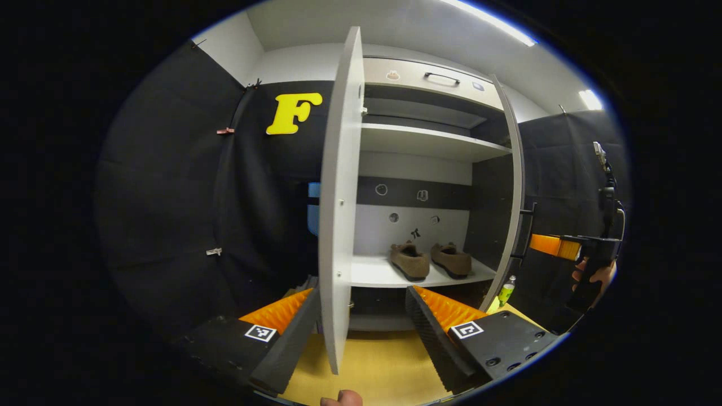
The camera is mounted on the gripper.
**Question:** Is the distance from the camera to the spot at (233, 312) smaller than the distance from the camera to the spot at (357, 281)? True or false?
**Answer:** False.

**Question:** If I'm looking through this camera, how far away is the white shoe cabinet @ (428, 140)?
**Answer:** Estimated at 47.5 cm.

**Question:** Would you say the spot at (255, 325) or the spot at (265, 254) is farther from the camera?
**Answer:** The spot at (265, 254) is farther.

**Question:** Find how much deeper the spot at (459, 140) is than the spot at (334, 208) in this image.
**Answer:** About 26.4 cm further away.

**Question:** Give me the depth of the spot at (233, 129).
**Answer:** I'd say 73.5 cm.

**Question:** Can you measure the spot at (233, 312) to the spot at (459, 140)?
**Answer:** About 140.9 cm.

